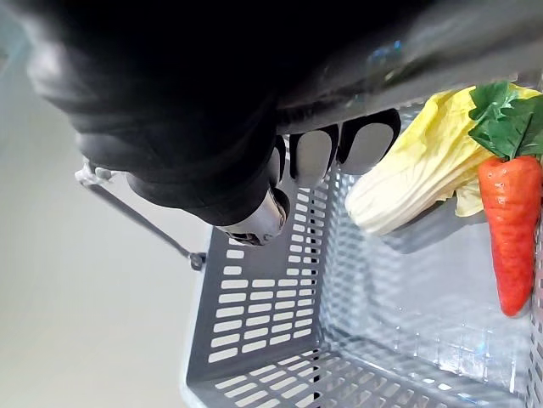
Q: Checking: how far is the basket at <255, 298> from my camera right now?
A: Around 26.9 centimeters.
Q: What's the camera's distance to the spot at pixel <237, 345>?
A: Around 25.4 centimeters.
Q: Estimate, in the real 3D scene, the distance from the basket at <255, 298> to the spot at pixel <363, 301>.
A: Around 13.2 centimeters.
